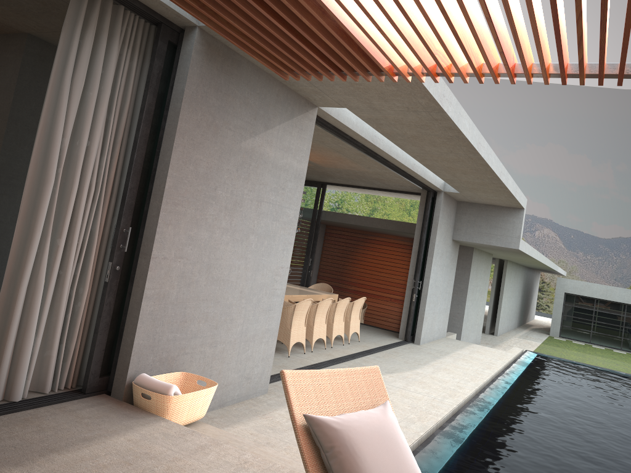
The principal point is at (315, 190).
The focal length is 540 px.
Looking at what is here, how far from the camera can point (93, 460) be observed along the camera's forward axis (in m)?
3.07

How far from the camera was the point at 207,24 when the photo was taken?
12.4 ft

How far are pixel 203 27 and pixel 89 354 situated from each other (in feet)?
8.81

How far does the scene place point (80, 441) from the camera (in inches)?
129

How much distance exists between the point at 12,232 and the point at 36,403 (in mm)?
2340

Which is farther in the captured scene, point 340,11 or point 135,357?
point 135,357

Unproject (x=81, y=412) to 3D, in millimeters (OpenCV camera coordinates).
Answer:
(-1605, 1525, 3737)

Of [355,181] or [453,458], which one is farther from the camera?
[355,181]

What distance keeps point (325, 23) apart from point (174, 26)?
5.26ft

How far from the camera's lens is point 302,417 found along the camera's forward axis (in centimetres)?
239

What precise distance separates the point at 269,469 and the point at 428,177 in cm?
785

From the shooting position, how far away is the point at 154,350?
4.35 m

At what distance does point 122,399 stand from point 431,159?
5.66 metres

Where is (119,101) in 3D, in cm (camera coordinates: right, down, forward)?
(-153, -70, 426)

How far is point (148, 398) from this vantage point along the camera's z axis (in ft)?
13.4

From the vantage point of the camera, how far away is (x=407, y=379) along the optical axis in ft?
26.0

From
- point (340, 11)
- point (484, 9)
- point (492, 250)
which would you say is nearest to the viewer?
point (484, 9)

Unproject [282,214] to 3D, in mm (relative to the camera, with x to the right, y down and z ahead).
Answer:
(-355, 257, 5867)

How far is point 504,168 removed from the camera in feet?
30.1

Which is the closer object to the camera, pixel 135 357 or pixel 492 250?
pixel 135 357

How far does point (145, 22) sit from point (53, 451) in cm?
321

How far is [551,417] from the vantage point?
23.5 ft

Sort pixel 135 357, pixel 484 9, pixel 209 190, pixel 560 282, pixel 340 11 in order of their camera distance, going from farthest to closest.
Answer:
pixel 560 282 > pixel 209 190 > pixel 135 357 > pixel 340 11 > pixel 484 9
